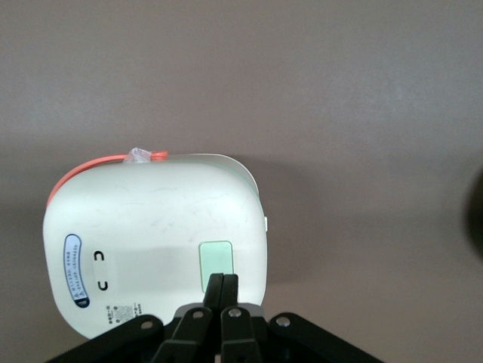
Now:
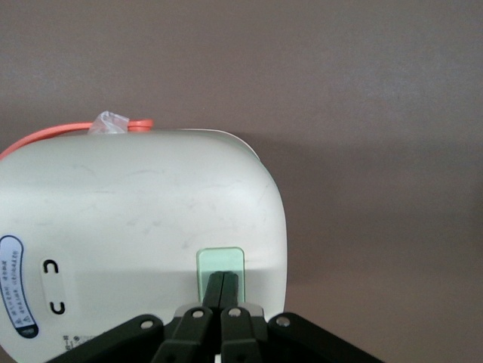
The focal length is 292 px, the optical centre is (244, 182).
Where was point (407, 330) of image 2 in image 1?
[390, 323]
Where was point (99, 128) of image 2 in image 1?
[131, 159]
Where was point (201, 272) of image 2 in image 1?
[202, 259]
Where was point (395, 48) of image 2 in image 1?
[362, 83]
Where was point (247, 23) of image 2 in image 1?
[241, 68]
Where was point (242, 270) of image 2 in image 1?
[231, 257]
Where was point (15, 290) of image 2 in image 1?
[75, 272]
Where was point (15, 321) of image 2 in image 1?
[74, 295]
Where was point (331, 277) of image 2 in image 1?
[320, 276]
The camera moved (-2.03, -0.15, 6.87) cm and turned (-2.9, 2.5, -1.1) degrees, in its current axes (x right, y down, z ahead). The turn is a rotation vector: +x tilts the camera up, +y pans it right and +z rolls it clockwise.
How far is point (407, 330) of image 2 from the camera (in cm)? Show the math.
Same point in image 1: (390, 323)
Lens distortion: small
Without the rotation = (390, 323) rotated by (2.9, -2.5, 1.1) degrees = (369, 305)
Disparity in x = 369 - 407 = -38 px
Pixels from centre = 369 - 244 = 125 px
Depth = (focal length * move right - pixels from centre * move ahead) / disparity = (292 * (-2.03) - 125 * 6.87) / (-38) = (-592.76 - 858.75) / (-38) = -1451.51 / (-38) = 38.2 cm
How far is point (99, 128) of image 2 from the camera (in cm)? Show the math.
Same point in image 1: (131, 159)
Lens distortion: small
Without the rotation = (131, 159) rotated by (2.9, -2.5, 1.1) degrees = (116, 141)
Disparity in x = 116 - 99 = 17 px
Pixels from centre = 116 - 244 = -128 px
Depth = (focal length * move right - pixels from centre * move ahead) / disparity = (292 * (-2.03) - (-128) * 6.87) / 17 = (-592.76 - (-879.36)) / 17 = 286.6 / 17 = 16.9 cm
